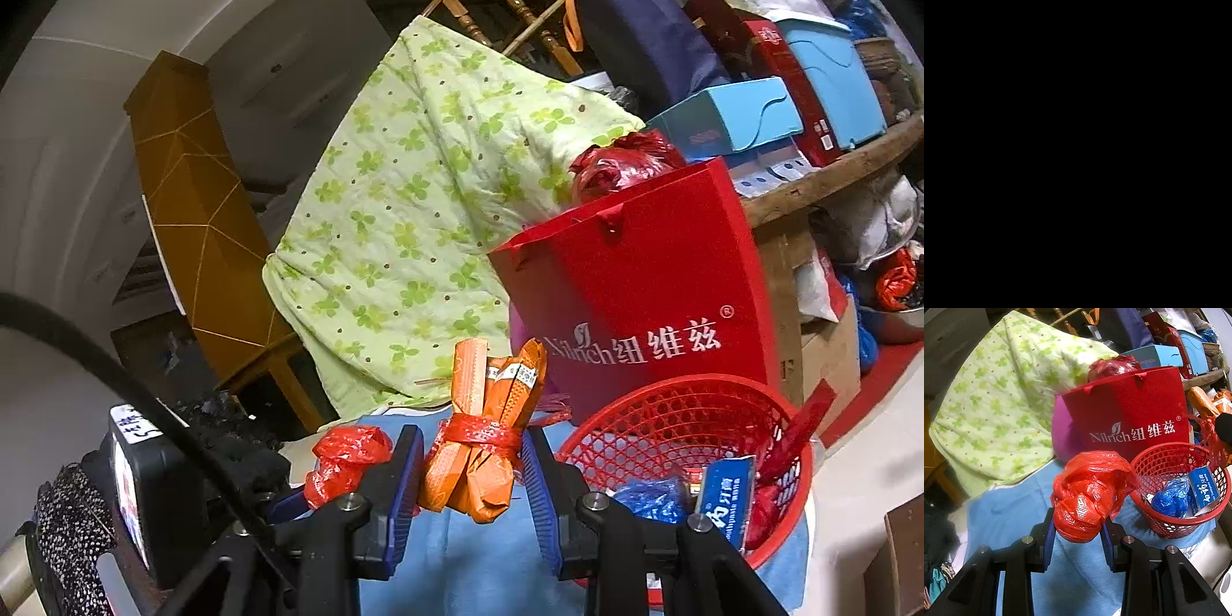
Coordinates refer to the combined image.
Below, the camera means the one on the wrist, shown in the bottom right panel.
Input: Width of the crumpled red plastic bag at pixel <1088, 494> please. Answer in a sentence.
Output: I'd put it at 7.1 cm.
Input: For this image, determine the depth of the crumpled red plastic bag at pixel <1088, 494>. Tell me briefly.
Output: Approximately 9.2 cm.
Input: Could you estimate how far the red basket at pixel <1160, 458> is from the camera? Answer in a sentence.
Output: It's 34.8 cm away.
